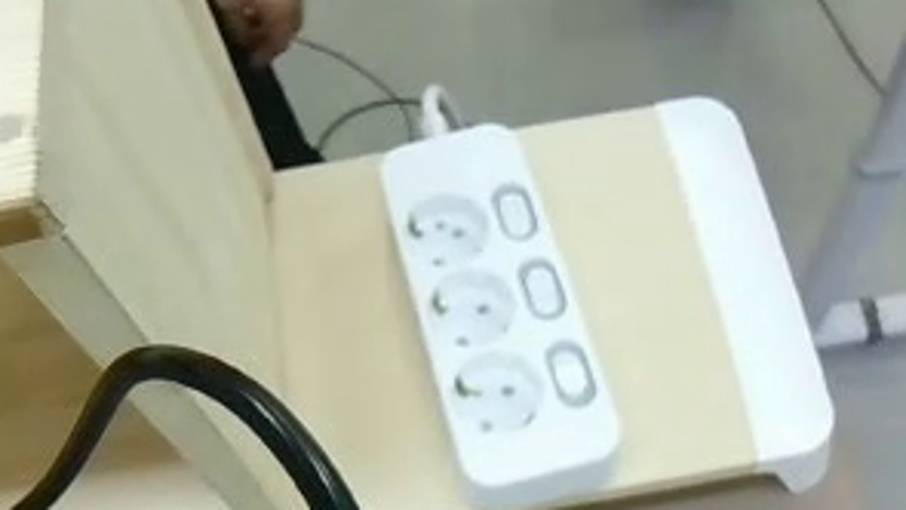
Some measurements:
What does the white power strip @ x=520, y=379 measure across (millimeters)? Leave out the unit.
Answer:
68
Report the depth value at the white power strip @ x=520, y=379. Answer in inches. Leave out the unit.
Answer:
18.2
